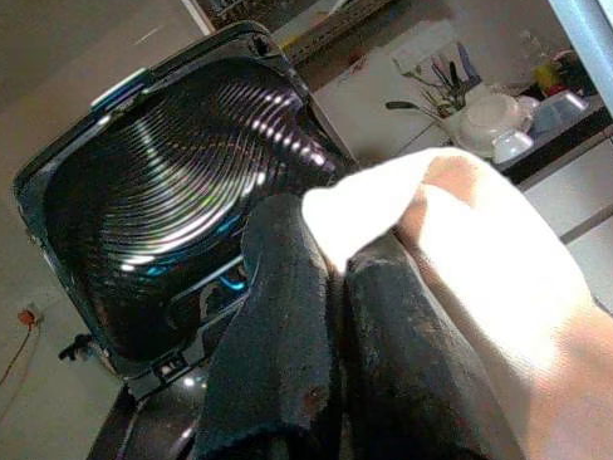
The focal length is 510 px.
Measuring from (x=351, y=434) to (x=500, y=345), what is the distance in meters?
0.031

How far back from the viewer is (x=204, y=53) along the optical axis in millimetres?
770

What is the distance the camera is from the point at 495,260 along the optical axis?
8.6 centimetres

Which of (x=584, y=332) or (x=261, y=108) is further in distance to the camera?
(x=261, y=108)

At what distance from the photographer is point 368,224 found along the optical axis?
0.264 ft

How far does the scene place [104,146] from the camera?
0.804 m

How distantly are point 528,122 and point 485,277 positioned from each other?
127.3cm

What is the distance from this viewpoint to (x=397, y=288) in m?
0.068

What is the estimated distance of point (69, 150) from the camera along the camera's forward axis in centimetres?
81.1

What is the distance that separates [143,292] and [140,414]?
0.729 ft

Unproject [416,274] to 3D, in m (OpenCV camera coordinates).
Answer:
(0.015, 0.006, 0.072)

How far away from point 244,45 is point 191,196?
0.821 feet

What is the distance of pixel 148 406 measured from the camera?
3.044 feet

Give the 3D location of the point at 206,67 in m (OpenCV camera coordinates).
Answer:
(-0.155, -0.252, 0.773)

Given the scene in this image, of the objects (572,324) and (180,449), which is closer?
(572,324)

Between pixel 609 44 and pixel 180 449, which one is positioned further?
pixel 180 449

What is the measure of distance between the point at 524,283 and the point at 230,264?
0.783m

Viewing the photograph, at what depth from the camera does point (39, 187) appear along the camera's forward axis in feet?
2.741

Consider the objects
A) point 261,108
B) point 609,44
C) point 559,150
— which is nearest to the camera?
point 609,44

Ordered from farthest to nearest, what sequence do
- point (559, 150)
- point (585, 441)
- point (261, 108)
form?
point (559, 150) > point (261, 108) > point (585, 441)

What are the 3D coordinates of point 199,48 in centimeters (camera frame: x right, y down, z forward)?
(-16.6, -28.1, 76.9)

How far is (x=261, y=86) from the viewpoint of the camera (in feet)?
2.550
